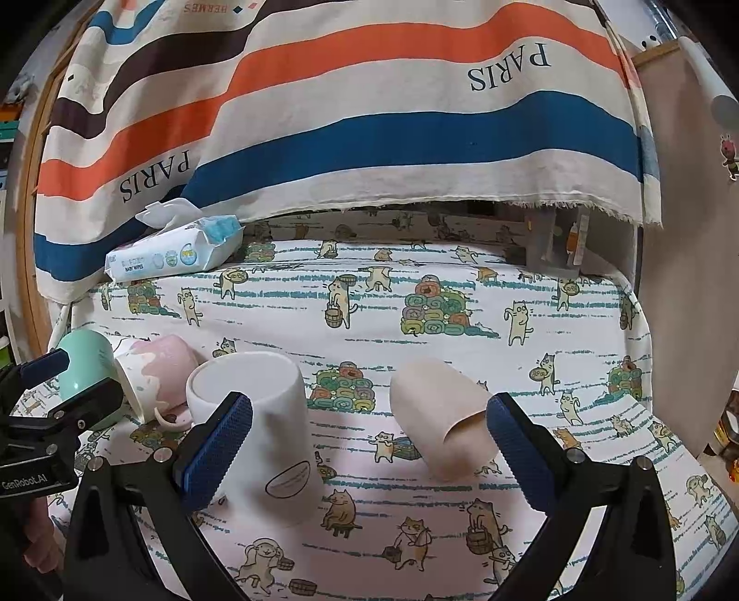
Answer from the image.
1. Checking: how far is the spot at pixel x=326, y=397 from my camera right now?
31.4 cm.
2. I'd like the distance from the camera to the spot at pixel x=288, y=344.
30.4 cm.
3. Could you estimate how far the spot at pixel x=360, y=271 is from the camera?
28.7 cm.
